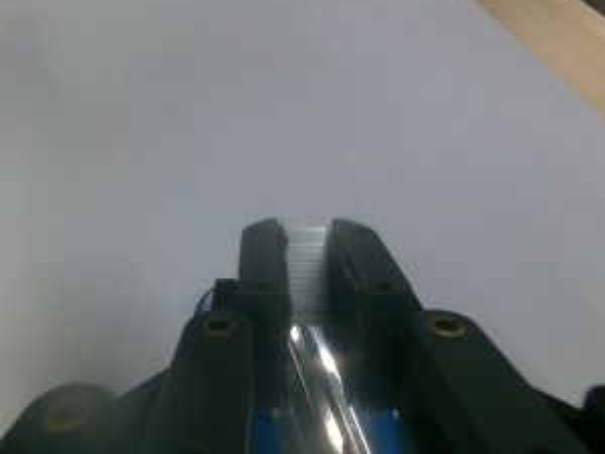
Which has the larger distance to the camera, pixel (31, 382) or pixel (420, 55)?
pixel (420, 55)
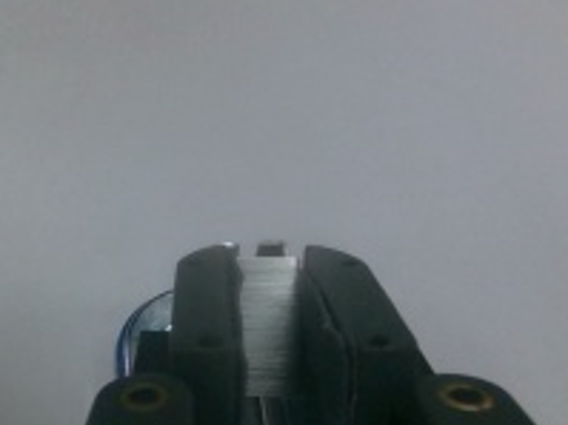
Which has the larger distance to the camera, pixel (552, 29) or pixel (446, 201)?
pixel (552, 29)
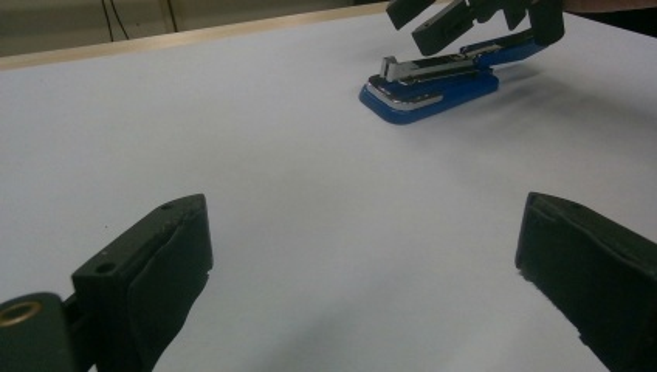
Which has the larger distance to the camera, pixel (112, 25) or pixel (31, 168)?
pixel (112, 25)
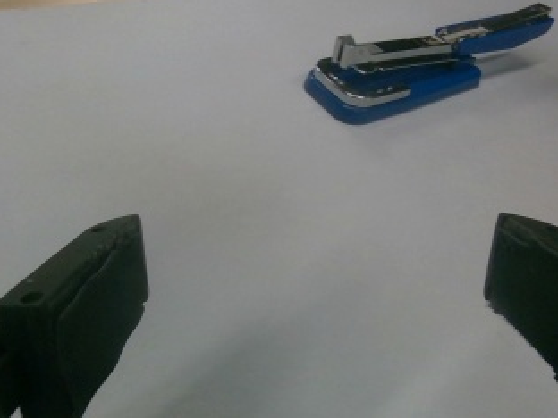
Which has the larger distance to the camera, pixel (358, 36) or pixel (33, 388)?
pixel (358, 36)
